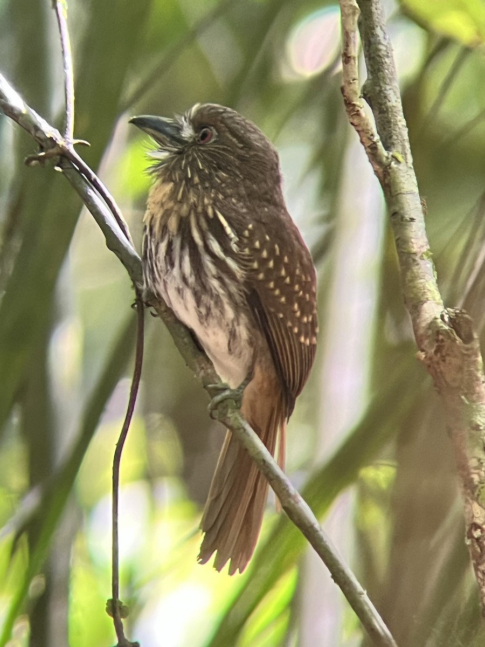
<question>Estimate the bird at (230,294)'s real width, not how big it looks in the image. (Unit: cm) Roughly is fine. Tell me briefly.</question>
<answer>A grasp on the bird at (230,294) requires a jaw opening of about 6 cm.</answer>
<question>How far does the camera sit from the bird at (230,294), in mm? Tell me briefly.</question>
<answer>The bird at (230,294) appears at a camera distance of 356 mm.</answer>
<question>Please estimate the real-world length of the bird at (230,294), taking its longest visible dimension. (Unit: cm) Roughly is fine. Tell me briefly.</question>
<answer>The longest side of the bird at (230,294) is approximately 17 cm.</answer>
